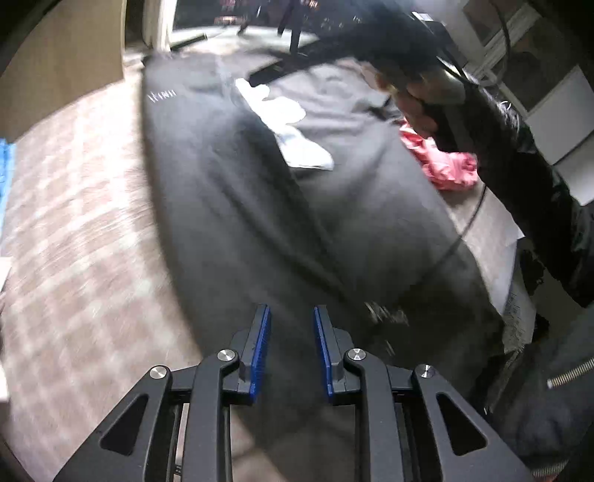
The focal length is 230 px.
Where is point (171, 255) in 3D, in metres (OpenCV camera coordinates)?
(-0.091, 0.004, 0.151)

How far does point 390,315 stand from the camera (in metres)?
0.191

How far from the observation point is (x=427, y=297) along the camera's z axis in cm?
21.2

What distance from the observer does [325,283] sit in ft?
0.595

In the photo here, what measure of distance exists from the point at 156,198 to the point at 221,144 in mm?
82

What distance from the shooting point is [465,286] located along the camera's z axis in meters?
0.239

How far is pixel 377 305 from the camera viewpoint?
19.1 cm

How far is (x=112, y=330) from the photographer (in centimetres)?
11.7

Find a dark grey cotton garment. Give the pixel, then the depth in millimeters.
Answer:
(282, 208), 194 millimeters

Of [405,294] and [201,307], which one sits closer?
[201,307]

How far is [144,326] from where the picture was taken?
12.8cm

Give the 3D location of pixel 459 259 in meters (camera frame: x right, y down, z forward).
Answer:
(0.223, 0.014, 0.252)

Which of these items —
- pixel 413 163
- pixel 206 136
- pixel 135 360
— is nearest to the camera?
pixel 135 360

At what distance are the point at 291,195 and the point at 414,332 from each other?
0.178 metres

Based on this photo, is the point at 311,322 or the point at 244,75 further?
the point at 244,75

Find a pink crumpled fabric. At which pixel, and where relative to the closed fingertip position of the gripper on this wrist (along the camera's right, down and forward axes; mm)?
(445, 163), offset (245, -174, 162)

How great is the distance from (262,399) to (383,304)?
13.1cm

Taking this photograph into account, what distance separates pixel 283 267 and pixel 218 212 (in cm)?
6.8

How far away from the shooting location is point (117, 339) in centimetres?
11.7
